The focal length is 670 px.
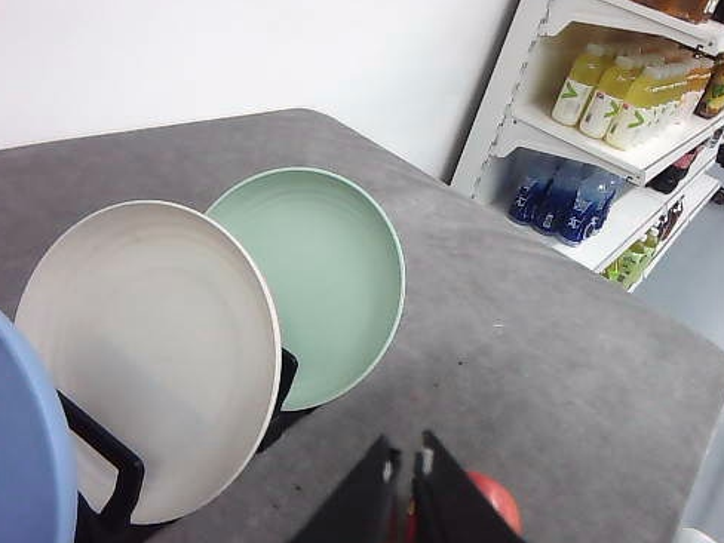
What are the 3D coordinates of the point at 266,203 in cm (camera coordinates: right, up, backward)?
(-8.5, 6.0, -60.8)

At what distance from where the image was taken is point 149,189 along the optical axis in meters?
0.832

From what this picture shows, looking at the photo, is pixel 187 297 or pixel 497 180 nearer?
pixel 187 297

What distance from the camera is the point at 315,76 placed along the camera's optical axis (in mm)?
1243

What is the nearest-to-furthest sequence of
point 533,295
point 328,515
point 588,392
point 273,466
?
point 328,515, point 273,466, point 588,392, point 533,295

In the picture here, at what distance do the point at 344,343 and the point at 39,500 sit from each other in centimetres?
28.1

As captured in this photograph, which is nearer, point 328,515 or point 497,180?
point 328,515

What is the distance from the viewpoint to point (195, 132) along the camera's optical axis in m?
1.011

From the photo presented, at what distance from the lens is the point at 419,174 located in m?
1.116

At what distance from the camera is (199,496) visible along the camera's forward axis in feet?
1.382

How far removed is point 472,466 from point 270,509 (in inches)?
7.34

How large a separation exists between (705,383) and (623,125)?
993mm

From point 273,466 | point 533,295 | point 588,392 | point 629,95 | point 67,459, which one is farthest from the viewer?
point 629,95

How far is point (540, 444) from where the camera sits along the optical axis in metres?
0.634

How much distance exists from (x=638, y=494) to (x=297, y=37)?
2.906 feet

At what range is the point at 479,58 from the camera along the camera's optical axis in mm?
1691

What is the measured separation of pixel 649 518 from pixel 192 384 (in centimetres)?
42.0

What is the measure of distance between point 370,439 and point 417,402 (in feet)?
0.248

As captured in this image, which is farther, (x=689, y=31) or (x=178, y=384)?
(x=689, y=31)

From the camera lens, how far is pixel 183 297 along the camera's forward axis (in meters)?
0.462

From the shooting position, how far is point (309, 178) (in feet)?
1.933

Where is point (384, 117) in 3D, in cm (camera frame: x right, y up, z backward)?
(5.1, 33.9, -149.8)

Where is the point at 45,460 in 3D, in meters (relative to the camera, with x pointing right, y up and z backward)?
(-0.140, -0.084, -0.307)
